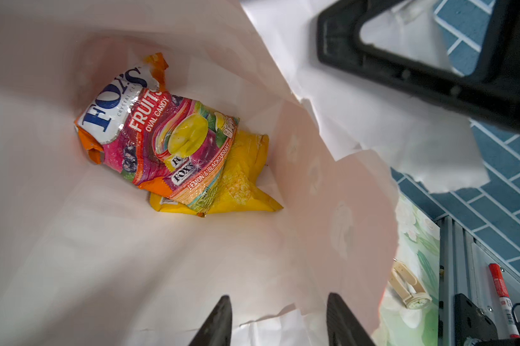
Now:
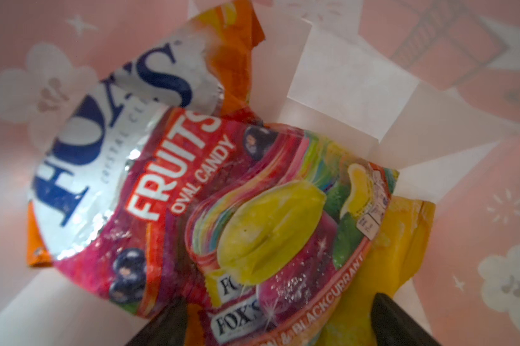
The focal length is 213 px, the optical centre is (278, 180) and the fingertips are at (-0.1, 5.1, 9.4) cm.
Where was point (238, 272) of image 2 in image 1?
[179, 153]
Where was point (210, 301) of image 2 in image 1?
[168, 171]
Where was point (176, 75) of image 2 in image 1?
[141, 78]
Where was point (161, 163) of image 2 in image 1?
[142, 107]
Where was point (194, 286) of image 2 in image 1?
[159, 167]
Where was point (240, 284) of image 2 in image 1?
[182, 158]
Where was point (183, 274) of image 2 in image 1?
[153, 162]
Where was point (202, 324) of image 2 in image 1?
[167, 182]
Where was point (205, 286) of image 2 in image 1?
[165, 165]
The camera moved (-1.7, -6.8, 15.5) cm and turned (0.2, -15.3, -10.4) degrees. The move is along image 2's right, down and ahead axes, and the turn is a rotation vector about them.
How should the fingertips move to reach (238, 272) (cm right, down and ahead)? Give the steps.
In image 1: (179, 153)
Lens distortion: small, but non-square pixels can throw off triangulation
Estimated depth: about 8.7 cm
Right of the camera: about -1.6 cm
Down from the camera: about 3.5 cm
From the fingertips = (right, down, depth) - fingertips = (-1.6, 3.5, 8.7) - (-0.1, 5.1, 9.4) = (-1.5, -1.6, -0.7) cm
Would closing now pinch that exact spot? maybe
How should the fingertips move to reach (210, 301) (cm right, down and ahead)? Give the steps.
In image 1: (168, 171)
Lens distortion: small
With the camera's turn undone = (168, 171) rotated by (-0.2, 15.3, 10.4) degrees = (235, 159)
Shift in y = 159 - 301 = -142 px
Pixels from centre = 159 - 180 = -21 px
Depth = (focal length * move down - pixels from centre * move ahead) / shift = (213 * (-6.8) - (-21) * 15.5) / (-142) = (-1448.4 - (-325.5)) / (-142) = -1122.9 / (-142) = 7.9 cm
Right of the camera: about -2.5 cm
Down from the camera: about 4.2 cm
From the fingertips = (right, down, depth) - fingertips = (-2.5, 4.2, 7.9) - (-0.1, 5.1, 9.4) = (-2.4, -0.9, -1.5) cm
Would closing now pinch that exact spot? maybe
